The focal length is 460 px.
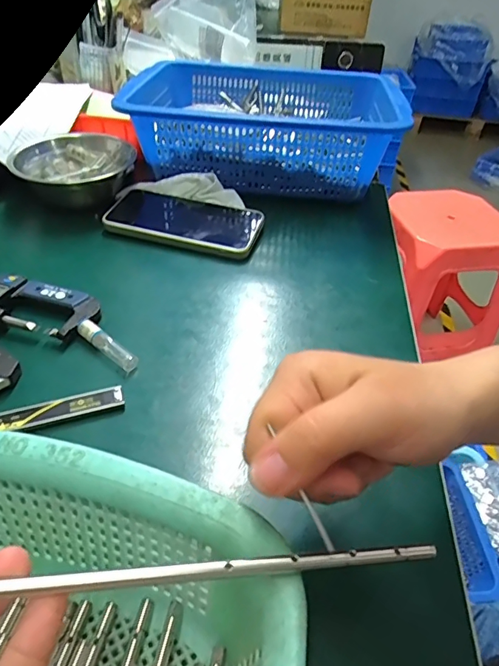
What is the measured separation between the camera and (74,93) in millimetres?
641

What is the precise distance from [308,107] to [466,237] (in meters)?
0.702

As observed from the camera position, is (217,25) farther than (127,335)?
Yes

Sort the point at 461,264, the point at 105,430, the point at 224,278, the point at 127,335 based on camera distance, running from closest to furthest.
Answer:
the point at 105,430 < the point at 127,335 < the point at 224,278 < the point at 461,264

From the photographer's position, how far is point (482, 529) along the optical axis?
79.3cm

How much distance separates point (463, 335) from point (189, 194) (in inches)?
42.68

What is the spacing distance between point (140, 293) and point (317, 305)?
0.155 m

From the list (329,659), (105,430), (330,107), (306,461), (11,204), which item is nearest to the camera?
(306,461)

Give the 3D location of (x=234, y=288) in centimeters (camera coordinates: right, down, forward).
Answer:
(-1.4, -4.0, 40.7)

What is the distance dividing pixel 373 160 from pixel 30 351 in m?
0.383

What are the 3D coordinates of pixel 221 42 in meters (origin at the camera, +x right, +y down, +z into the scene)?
(-0.042, -0.440, 0.692)

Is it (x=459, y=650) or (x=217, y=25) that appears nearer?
(x=459, y=650)

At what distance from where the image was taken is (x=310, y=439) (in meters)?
0.153

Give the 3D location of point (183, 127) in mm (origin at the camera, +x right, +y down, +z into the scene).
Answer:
(-69, -214, 475)

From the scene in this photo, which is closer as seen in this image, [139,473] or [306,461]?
[306,461]

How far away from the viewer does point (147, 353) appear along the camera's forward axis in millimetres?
343

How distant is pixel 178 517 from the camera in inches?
6.91

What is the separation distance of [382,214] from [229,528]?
43.8 centimetres

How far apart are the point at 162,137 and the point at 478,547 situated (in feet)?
2.649

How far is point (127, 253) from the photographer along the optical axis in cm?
43.5

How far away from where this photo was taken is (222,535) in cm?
17.1

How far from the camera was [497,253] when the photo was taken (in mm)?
1145

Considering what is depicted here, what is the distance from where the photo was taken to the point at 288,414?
0.172 metres
